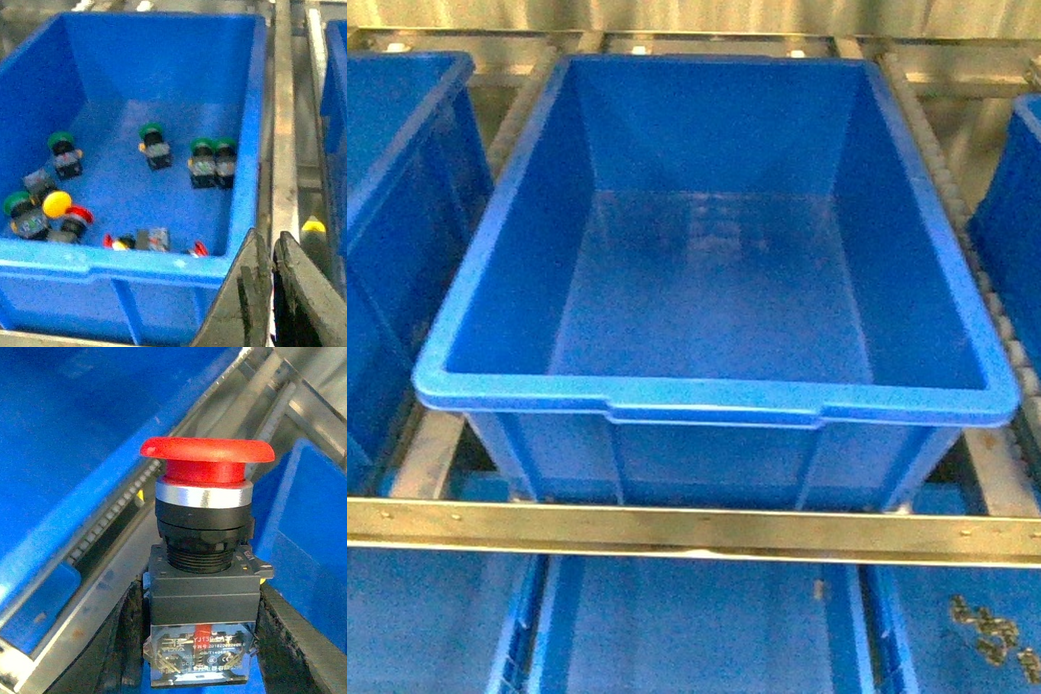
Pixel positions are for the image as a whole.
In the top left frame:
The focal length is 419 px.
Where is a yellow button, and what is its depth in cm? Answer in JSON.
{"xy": [56, 203], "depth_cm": 54.5}
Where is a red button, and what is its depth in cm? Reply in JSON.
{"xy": [78, 217], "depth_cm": 53.4}
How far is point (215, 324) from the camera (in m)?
0.07
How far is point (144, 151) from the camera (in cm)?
65.2
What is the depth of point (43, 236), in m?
0.52
